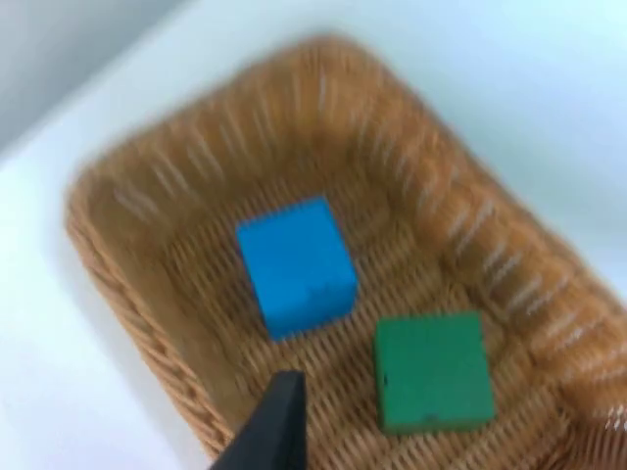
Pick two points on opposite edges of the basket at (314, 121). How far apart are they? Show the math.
Physical size ≈ 19.6 cm
Edge pixels: (193, 429), (519, 207)
Size in the image = √((519 - 193)² + (429 - 207)²) = 394 px
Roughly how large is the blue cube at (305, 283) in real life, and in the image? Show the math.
Physical size ≈ 6.9 cm
Edge pixels: (280, 210), (319, 324)
Size in the image = √((319 - 280)² + (324 - 210)²) = 120 px
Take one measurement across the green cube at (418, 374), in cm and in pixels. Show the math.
Physical size ≈ 5.3 cm
Edge pixels: (376, 377), (488, 370)
Size in the image = √((488 - 376)² + (377 - 370)²) = 112 px
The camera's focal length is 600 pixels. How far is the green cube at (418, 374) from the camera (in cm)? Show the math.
Distance from the camera = focal length · physical size / size in the image = 600 · 5.3 / 112 = 28.4 cm
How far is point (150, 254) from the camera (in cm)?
35.4
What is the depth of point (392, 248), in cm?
36.5
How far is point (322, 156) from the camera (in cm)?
38.6
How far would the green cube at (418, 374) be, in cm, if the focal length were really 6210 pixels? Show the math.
Distance from the camera = focal length · physical size / size in the image = 6210 · 5.3 / 112 = 293.9 cm
